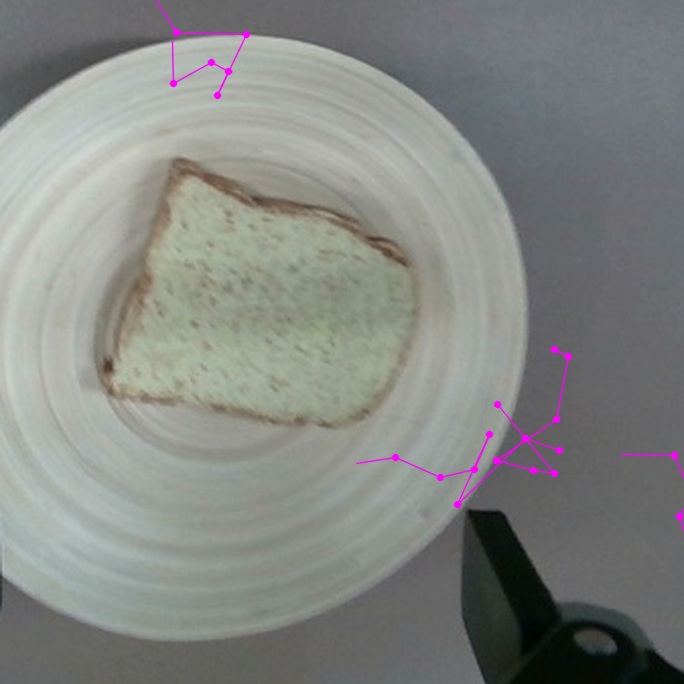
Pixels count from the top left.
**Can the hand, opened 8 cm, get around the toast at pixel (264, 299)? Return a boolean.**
false

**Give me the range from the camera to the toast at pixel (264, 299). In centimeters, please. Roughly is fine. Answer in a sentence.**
That's 38 cm.

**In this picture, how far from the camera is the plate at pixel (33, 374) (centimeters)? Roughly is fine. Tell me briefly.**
Close to 37 cm.

